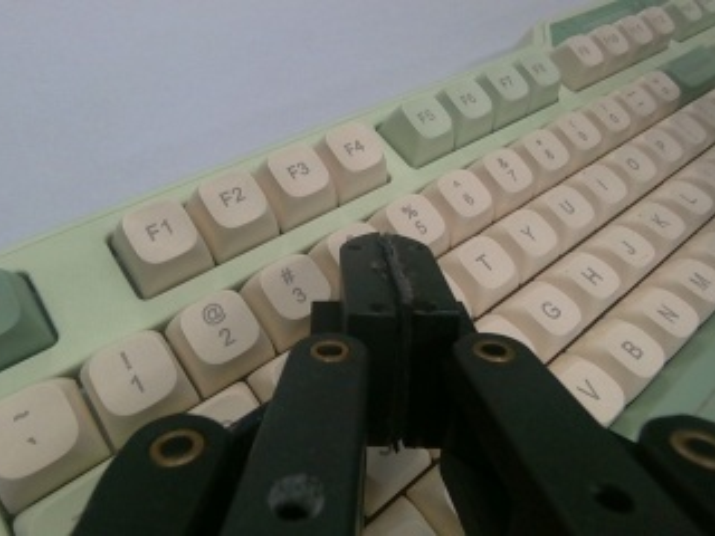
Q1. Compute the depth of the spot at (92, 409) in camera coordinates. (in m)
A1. Maybe 0.090 m.

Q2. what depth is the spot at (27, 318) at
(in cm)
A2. The depth is 9.1 cm.

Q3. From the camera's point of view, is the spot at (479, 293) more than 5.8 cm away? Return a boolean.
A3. true

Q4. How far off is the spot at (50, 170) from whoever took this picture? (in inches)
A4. 6.2 in from the camera.

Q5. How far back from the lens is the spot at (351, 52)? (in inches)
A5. It's 9.0 in away.

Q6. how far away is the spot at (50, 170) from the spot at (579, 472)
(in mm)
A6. approx 174 mm

